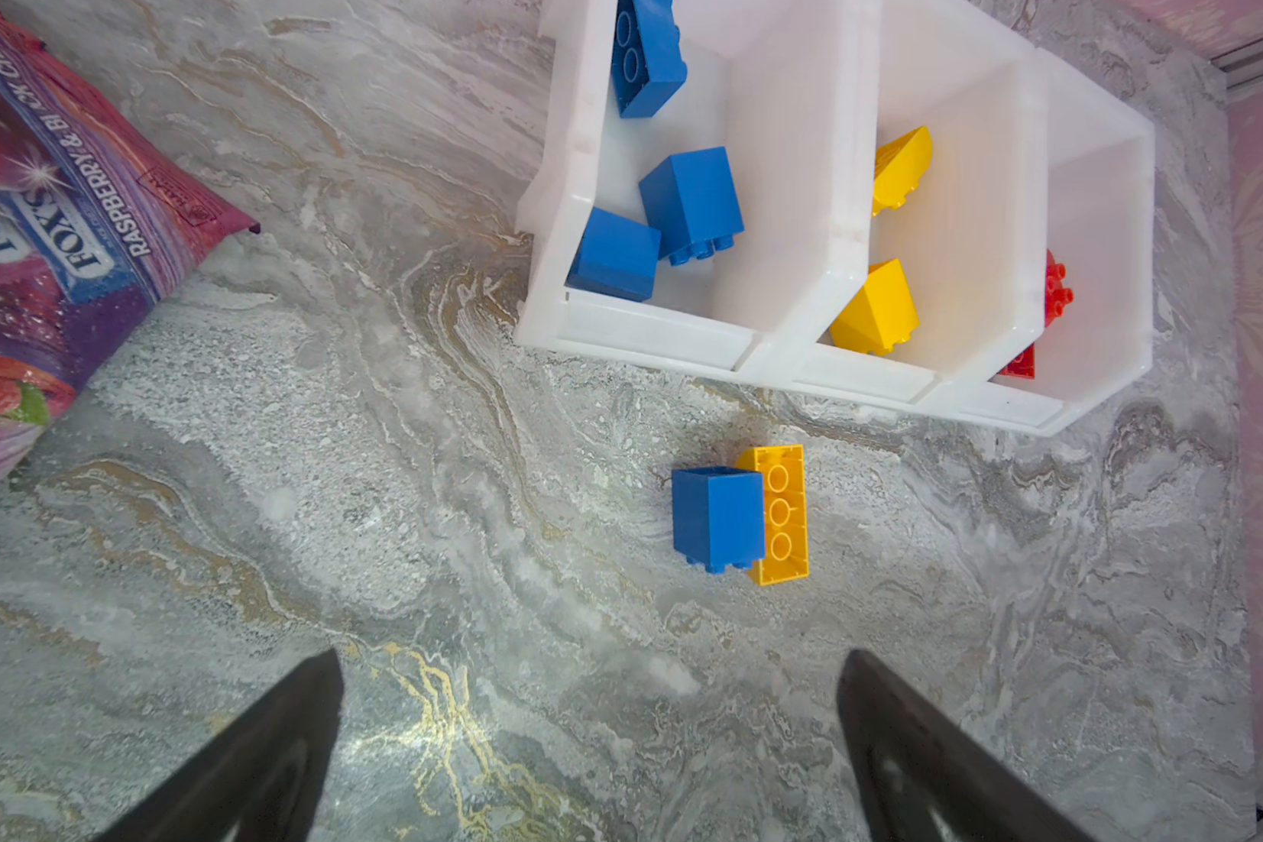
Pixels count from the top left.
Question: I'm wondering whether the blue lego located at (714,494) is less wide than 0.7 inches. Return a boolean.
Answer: false

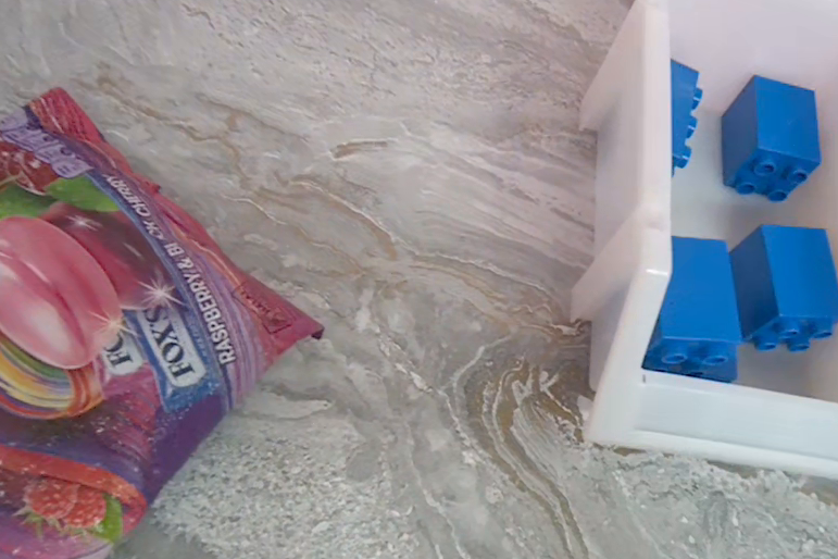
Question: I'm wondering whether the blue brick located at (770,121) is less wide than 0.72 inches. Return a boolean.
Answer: false

